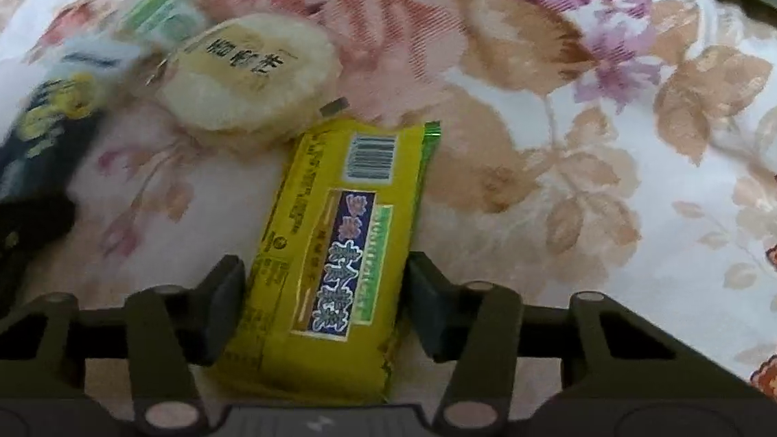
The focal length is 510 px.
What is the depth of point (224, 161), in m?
0.199
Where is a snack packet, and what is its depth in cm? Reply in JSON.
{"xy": [314, 335], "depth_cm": 12.3}
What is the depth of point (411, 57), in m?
0.219
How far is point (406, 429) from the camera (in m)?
0.053
